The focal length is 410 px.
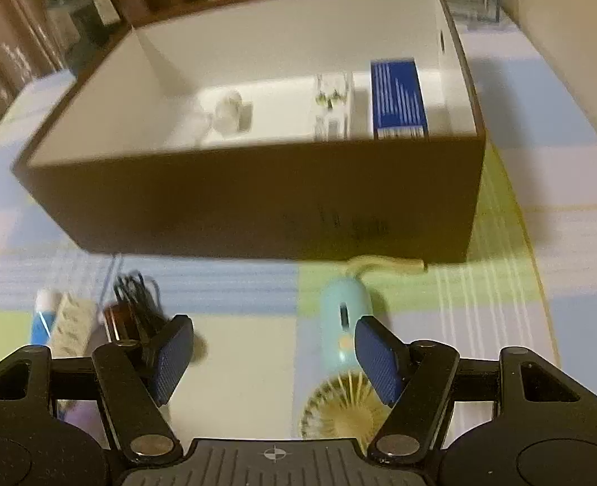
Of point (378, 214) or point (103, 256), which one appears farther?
point (103, 256)

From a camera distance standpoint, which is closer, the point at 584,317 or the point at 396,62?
the point at 584,317

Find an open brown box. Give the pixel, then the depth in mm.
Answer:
[276, 201], 258 mm

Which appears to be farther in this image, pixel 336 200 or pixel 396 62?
pixel 396 62

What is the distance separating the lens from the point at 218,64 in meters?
0.455

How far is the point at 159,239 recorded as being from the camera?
324 millimetres

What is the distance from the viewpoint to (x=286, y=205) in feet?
0.850

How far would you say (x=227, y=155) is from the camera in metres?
0.229

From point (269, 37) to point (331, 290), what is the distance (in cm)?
29.5

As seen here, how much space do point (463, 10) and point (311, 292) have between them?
422 mm

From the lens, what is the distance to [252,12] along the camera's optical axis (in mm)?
391

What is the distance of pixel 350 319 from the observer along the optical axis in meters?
0.252

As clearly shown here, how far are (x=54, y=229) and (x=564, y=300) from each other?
48.2cm

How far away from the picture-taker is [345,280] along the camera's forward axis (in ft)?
0.890

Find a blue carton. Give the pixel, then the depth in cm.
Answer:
[399,100], 29.9 cm

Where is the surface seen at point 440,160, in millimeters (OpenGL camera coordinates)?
(74, 42, -207)

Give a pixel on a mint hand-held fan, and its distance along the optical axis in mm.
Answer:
(343, 324), 251 mm

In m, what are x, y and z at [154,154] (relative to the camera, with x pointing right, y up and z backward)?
(-0.086, 0.053, -0.238)

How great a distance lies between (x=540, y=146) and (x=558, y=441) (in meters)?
0.349

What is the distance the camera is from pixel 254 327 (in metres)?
0.293

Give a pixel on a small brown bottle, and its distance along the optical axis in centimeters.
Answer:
[121, 319], 28.3 centimeters
